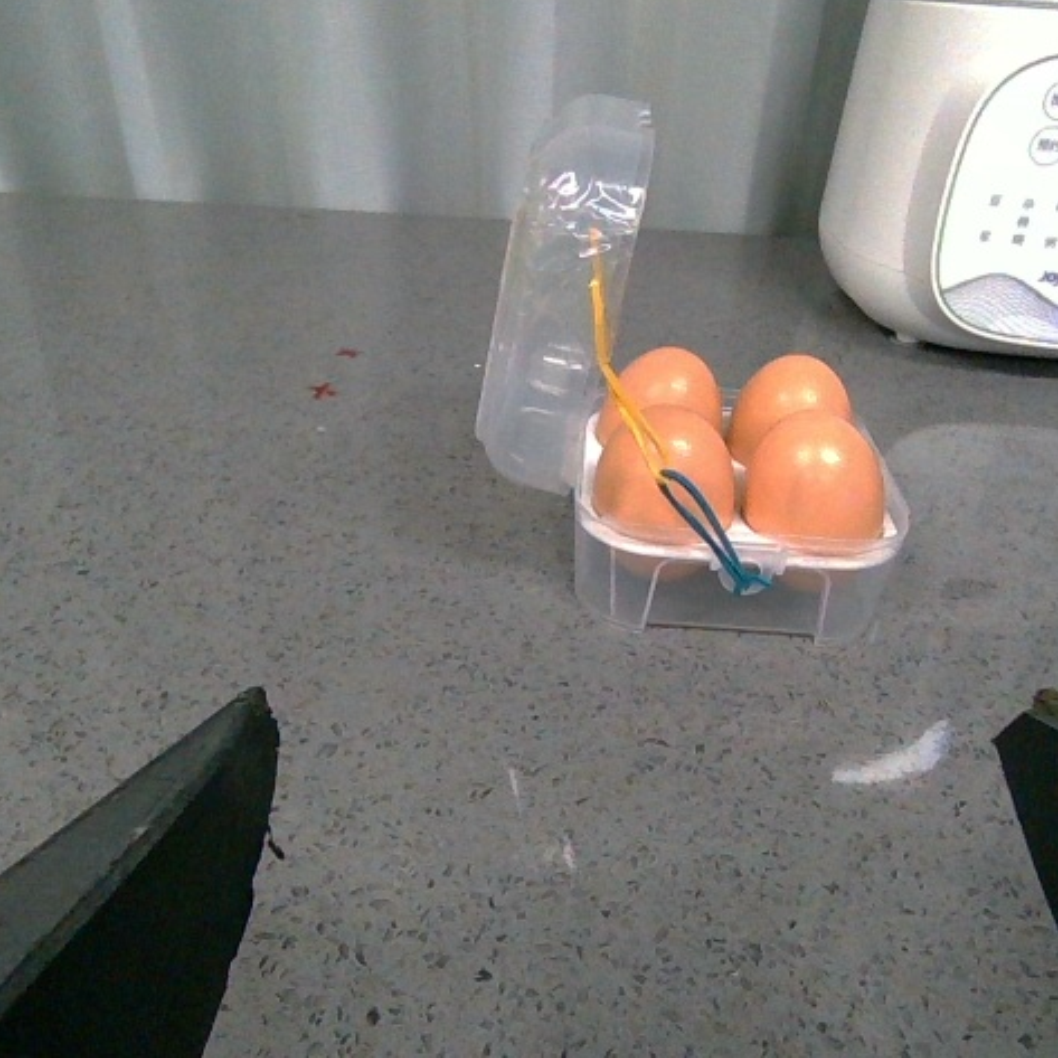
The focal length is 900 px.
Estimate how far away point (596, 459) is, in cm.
27.7
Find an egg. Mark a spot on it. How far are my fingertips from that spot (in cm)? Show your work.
Where the fingertips would meet: pixel (638, 722), depth ≈ 10.2 cm
Egg: pixel (797, 381), depth ≈ 29.4 cm
Ahead = object depth - fingertip depth = 29.4 - 10.2 = 19.2 cm
Right of the fingertips ≈ 6.9 cm
Down from the fingertips ≈ -7.2 cm
Distance = sqrt(ahead^2 + right^2 + down^2) = sqrt(19.2^2 + 6.9^2 + (-7.2)^2) = 21.6 cm
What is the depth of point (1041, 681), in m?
0.26
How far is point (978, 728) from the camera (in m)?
0.24
